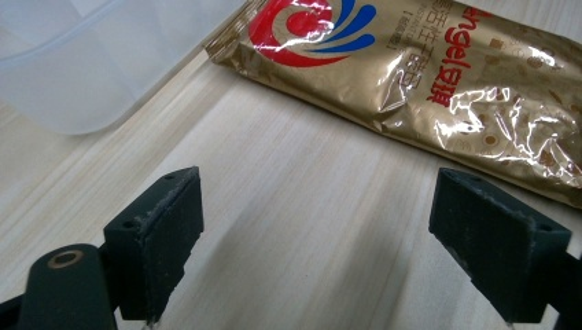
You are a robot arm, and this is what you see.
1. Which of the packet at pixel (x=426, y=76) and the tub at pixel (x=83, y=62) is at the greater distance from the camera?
packet
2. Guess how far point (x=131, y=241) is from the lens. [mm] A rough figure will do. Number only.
63
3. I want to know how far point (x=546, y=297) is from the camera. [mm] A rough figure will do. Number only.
63
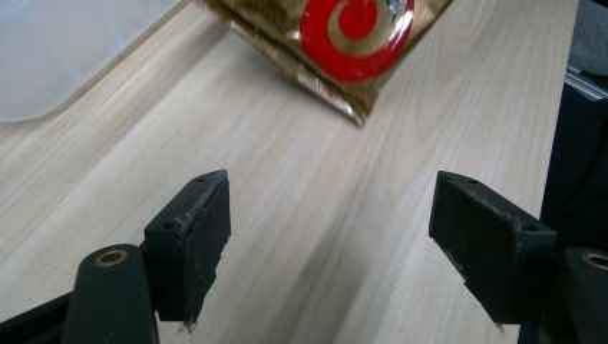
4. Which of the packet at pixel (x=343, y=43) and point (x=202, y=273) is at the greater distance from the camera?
packet at pixel (x=343, y=43)
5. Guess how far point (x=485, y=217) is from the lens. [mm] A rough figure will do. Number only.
75
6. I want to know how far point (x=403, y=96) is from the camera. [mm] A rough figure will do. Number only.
173
